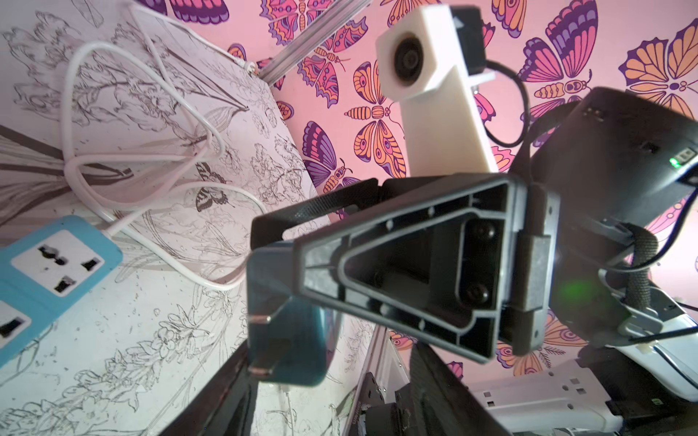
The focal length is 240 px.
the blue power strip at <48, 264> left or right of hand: Left.
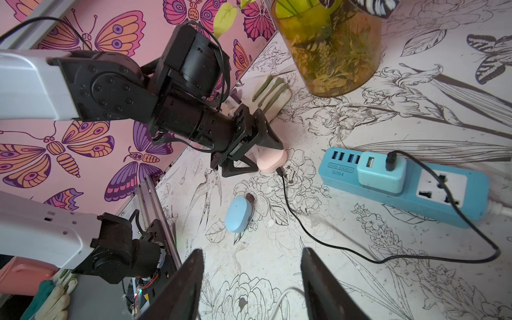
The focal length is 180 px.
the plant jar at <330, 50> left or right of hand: Right.
